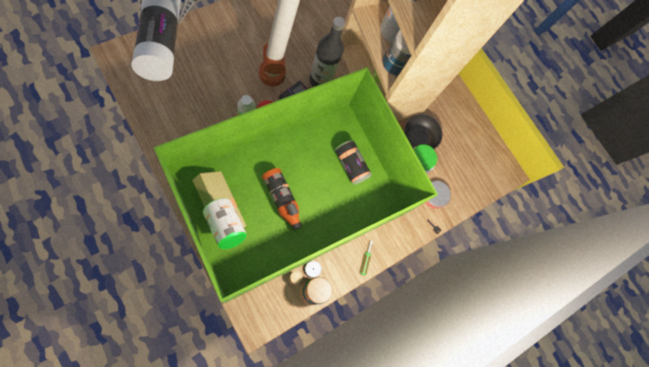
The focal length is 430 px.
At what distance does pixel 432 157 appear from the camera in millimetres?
1259

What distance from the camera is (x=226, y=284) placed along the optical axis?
3.885 feet

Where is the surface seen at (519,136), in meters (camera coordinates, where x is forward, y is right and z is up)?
(1.393, 0.628, 0.152)

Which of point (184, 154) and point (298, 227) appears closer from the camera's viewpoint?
point (184, 154)

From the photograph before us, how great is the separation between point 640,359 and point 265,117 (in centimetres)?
240.8

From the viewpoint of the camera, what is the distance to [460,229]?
2309mm

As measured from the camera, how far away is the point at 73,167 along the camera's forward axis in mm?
2060

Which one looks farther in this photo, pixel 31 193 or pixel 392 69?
pixel 31 193

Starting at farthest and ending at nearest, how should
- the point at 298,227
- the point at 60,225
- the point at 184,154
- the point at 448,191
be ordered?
the point at 60,225
the point at 448,191
the point at 298,227
the point at 184,154

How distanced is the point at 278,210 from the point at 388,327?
1.884 ft

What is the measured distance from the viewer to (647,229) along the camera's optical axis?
949 mm

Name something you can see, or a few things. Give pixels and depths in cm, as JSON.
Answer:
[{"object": "can", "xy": [441, 196], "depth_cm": 133.1}, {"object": "bottle", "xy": [327, 55], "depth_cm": 121.7}, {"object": "screwdriver", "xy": [366, 261], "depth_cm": 125.2}, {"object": "jar", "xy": [316, 290], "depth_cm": 111.0}]

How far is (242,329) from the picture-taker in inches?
45.75

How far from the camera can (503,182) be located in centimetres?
142.1

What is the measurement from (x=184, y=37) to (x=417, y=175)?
84.7 centimetres

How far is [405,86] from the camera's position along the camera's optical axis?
1146 millimetres

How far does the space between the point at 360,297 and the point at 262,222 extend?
3.425 feet

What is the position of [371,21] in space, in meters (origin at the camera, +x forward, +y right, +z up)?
(1.246, 0.136, 0.469)
